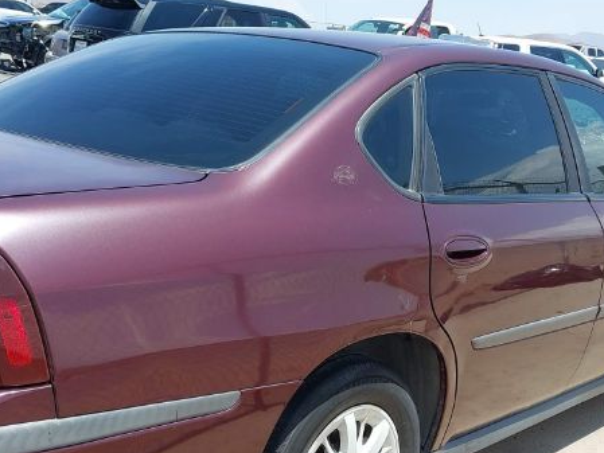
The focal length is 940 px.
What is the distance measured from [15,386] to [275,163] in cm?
88

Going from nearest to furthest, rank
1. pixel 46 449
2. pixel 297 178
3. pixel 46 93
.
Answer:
pixel 46 449 < pixel 297 178 < pixel 46 93

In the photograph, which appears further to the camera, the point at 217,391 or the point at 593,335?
the point at 593,335

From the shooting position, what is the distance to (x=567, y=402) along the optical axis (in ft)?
11.6

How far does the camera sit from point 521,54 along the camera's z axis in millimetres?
3574

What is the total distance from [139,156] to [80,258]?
559 millimetres

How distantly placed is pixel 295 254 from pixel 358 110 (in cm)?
55

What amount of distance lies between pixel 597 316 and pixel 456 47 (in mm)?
1098

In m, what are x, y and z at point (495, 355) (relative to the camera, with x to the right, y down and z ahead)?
(0.60, 0.40, 2.97)

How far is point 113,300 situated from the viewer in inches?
75.9

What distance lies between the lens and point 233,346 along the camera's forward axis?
2.12 m

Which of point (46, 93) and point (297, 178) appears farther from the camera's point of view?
point (46, 93)

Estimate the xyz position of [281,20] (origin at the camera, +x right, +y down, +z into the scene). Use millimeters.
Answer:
(-271, -2680, 12300)

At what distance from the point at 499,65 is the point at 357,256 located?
1.20m

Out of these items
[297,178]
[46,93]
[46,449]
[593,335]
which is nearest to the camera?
[46,449]

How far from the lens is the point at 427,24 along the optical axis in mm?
18111

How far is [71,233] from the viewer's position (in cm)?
193

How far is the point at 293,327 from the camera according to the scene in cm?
224

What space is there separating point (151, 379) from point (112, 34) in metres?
9.24

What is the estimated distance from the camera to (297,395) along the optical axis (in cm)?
236

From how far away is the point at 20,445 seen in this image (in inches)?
71.2

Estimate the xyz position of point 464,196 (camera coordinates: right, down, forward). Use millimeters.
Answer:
(484, -88, 2863)

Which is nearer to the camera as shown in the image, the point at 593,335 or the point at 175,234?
the point at 175,234
